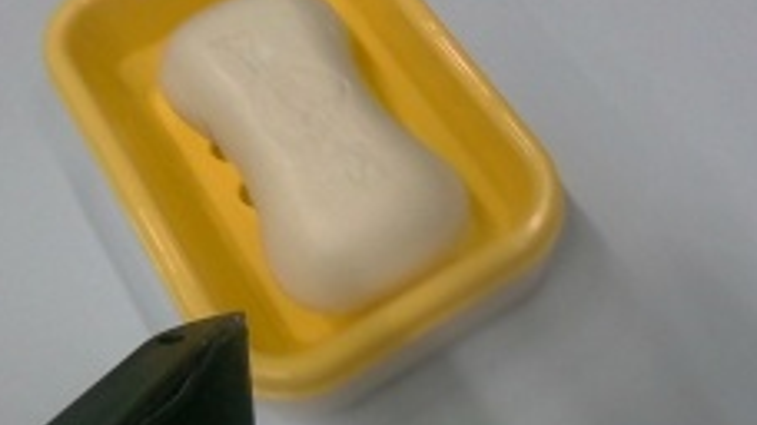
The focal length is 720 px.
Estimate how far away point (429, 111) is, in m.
0.20
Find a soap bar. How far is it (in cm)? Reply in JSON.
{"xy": [356, 197], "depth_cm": 16.4}
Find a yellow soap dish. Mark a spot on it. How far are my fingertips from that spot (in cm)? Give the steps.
Where the fingertips would meet: pixel (524, 363), depth ≈ 11.2 cm
Yellow soap dish: pixel (323, 353), depth ≈ 15.6 cm
Ahead = object depth − fingertip depth = 15.6 − 11.2 = 4.4 cm
Right of the fingertips ≈ -4.0 cm
Down from the fingertips ≈ 0.0 cm
Total distance = √(ahead² + right² + down²) = √(4.4² + (-4.0)² + 0.0²) = 5.9 cm
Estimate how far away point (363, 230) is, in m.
0.16
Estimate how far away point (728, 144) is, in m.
0.22
